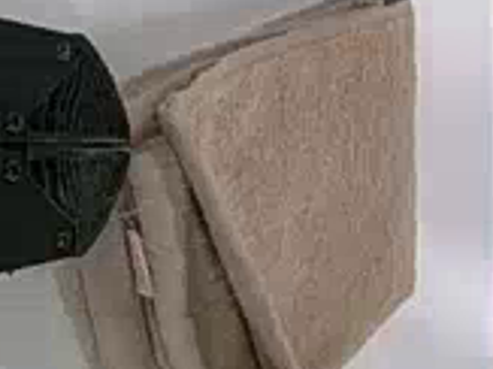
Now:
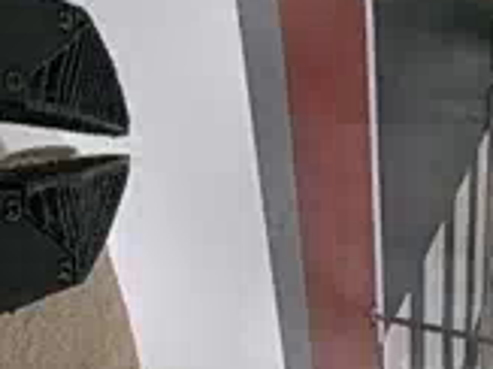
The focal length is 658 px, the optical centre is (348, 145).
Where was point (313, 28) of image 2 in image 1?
out of view
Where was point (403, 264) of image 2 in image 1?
out of view
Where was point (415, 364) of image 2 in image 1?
out of view
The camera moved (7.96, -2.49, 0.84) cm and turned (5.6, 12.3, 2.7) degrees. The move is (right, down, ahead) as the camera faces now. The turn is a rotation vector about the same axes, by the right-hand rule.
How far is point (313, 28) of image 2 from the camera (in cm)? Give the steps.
Same point in image 1: out of view, so can't triangulate
Depth by eye ≈ 265.4 cm
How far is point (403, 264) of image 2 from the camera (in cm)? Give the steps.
Same point in image 1: out of view, so can't triangulate
Depth by eye ≈ 420.9 cm
